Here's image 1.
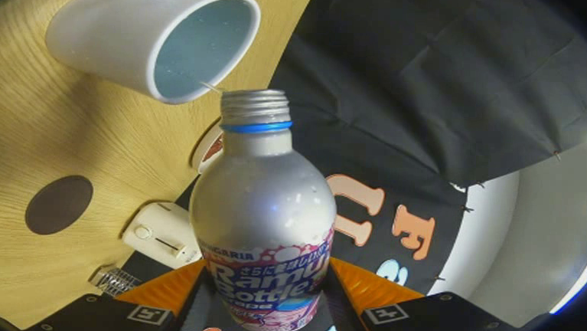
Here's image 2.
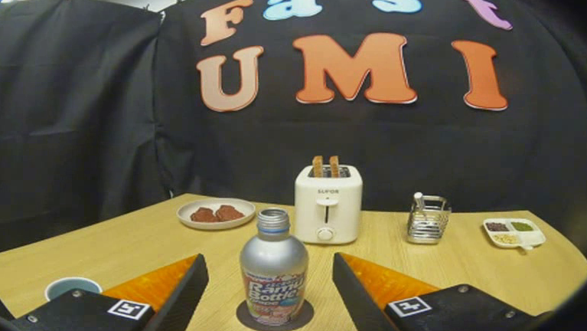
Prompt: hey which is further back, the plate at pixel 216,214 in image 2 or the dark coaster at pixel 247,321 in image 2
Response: The plate

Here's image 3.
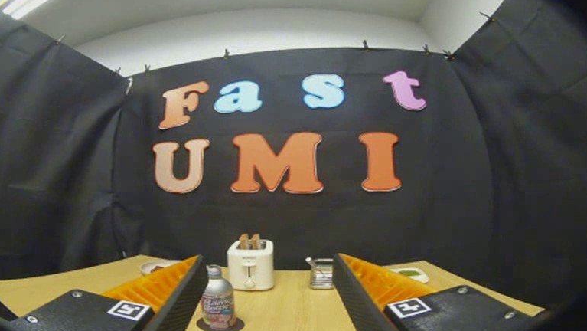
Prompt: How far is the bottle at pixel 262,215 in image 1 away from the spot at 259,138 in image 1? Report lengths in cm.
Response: 3.3 cm

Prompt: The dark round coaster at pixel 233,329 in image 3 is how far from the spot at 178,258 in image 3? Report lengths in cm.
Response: 68.5 cm

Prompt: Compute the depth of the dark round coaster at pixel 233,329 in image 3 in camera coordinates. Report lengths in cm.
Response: 39.9 cm

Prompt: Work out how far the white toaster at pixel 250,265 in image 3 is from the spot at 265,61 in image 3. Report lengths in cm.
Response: 100.3 cm

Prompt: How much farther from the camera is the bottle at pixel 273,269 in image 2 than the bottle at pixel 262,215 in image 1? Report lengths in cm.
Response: 12.5 cm

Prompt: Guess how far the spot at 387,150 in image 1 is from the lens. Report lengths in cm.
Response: 97.3 cm

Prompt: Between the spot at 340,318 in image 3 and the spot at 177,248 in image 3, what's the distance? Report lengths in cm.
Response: 80.0 cm

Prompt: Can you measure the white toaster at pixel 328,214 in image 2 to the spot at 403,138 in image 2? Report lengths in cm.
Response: 38.9 cm

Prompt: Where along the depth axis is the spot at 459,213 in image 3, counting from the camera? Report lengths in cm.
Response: 91.0 cm

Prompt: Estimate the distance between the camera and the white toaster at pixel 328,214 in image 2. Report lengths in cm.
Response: 46.7 cm

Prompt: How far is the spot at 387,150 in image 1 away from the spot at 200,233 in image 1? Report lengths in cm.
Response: 97.8 cm

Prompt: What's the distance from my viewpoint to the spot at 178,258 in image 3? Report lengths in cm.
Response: 95.5 cm

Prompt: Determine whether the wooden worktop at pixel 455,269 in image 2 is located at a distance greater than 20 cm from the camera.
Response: Yep

